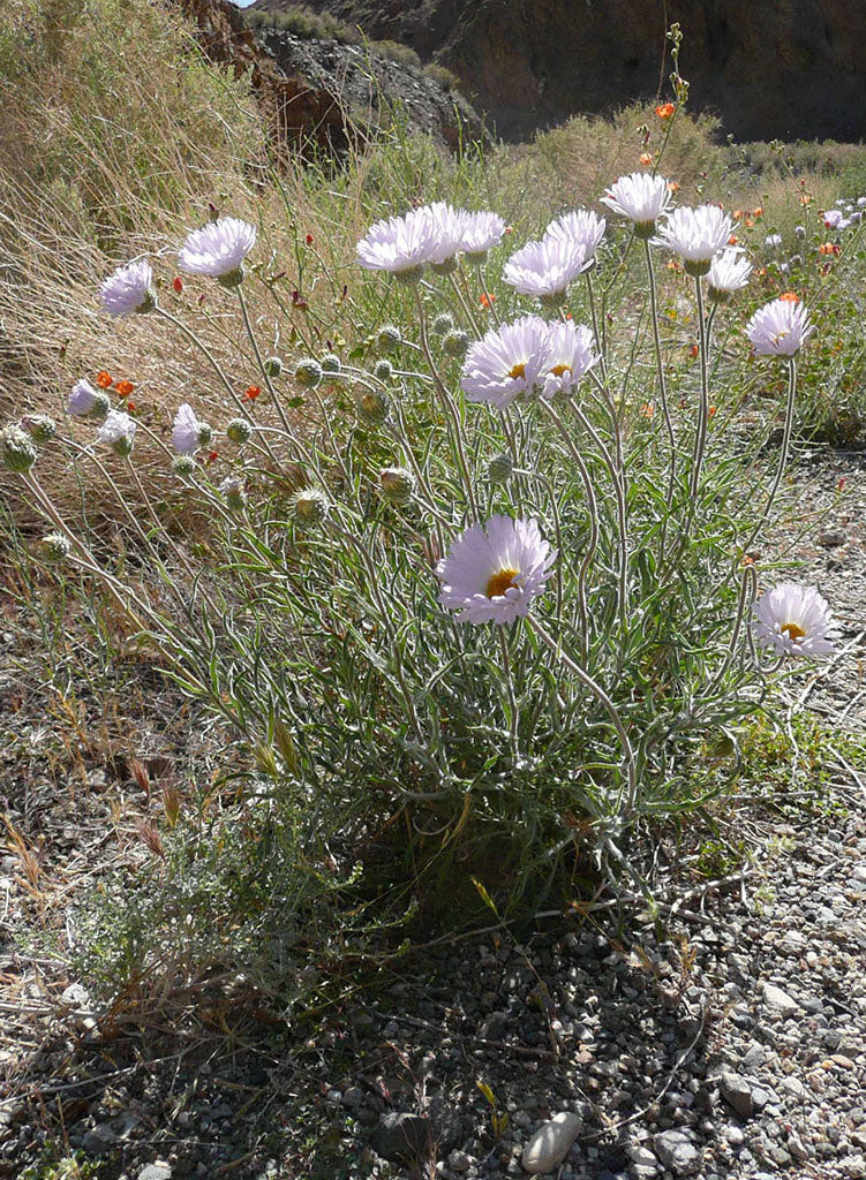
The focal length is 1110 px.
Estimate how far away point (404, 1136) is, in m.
0.558
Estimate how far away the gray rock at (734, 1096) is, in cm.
57.9
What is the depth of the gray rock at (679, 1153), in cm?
55.4
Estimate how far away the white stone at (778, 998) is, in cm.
62.9
